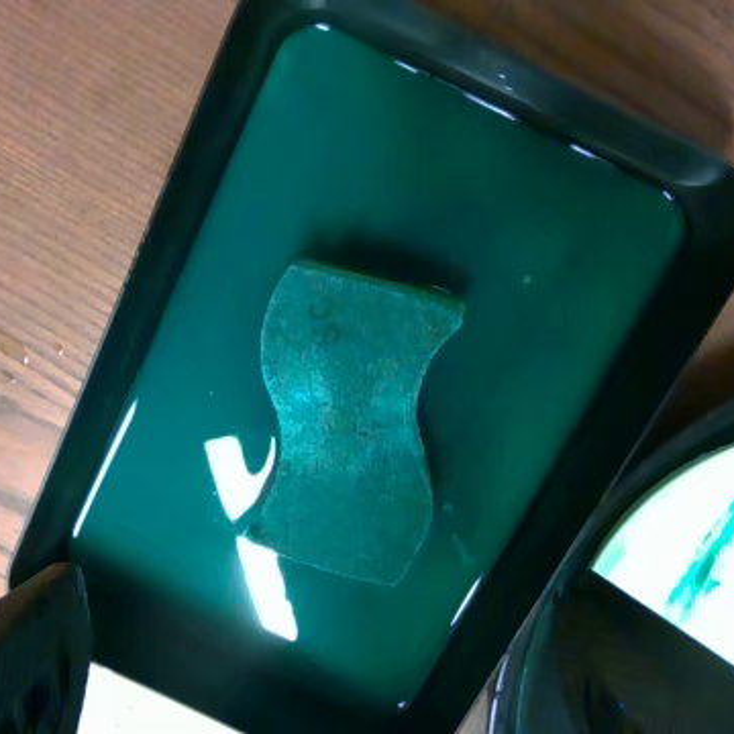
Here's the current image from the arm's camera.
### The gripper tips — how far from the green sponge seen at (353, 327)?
About 157 mm

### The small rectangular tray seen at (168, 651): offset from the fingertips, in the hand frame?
Left by 66 mm; down by 166 mm; forward by 133 mm

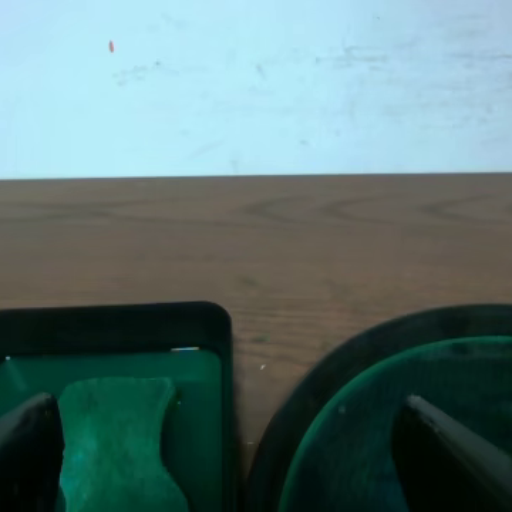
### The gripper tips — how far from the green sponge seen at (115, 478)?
About 167 mm

